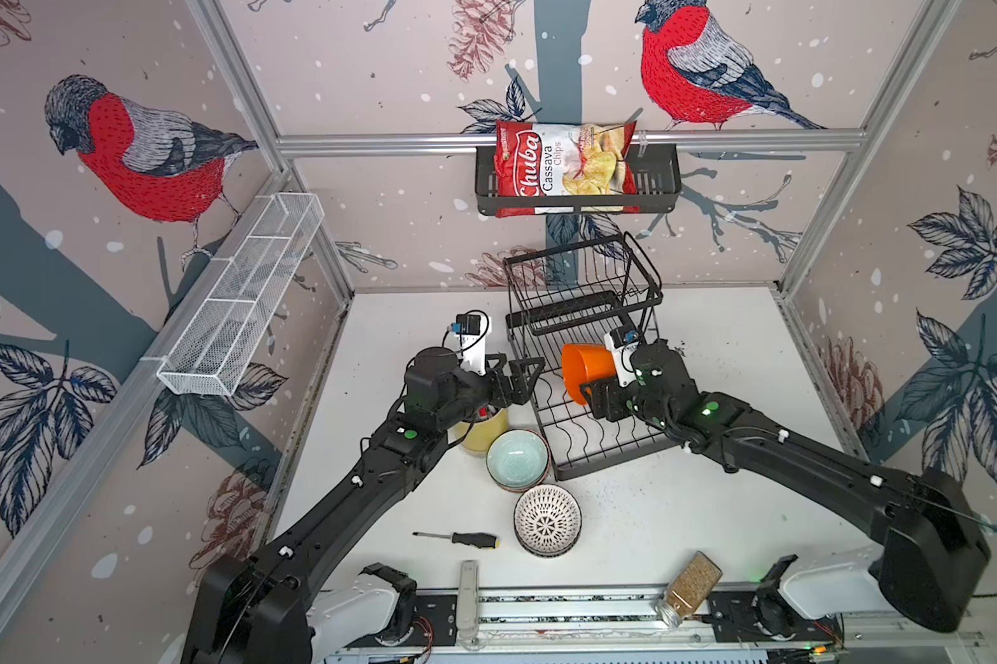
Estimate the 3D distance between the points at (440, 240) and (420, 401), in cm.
65.3
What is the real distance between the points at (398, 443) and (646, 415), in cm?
34.7
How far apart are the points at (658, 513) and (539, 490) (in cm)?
23.5
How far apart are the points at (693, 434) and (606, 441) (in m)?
0.364
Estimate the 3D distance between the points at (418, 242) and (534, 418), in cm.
54.5
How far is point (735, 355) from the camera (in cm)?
109.8
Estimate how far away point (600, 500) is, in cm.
87.7
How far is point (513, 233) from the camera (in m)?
1.153
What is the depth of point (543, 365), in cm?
74.2
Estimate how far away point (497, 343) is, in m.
1.120
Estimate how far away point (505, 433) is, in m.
0.878
